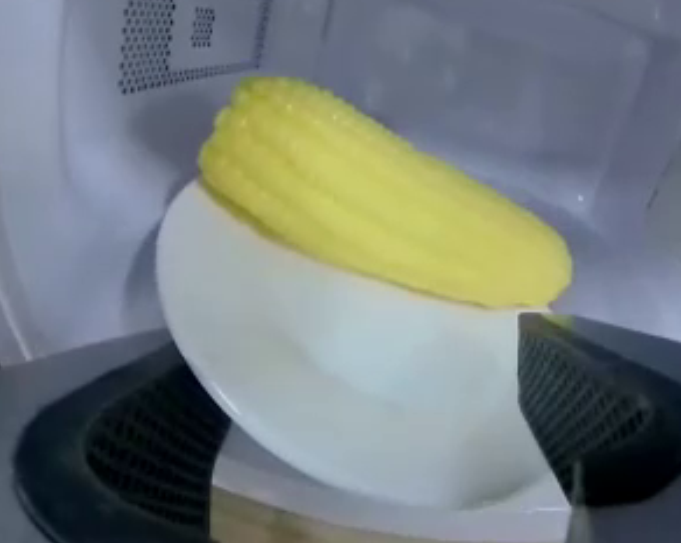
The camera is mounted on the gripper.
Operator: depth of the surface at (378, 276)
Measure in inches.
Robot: Roughly 4.0 inches.
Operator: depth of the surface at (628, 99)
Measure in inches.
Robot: Roughly 8.3 inches.
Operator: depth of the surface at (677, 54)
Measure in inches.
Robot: Roughly 6.3 inches.
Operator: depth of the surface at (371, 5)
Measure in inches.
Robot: Roughly 8.1 inches.
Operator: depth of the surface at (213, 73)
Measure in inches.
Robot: Roughly 6.0 inches.
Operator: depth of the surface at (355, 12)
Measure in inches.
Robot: Roughly 8.2 inches.
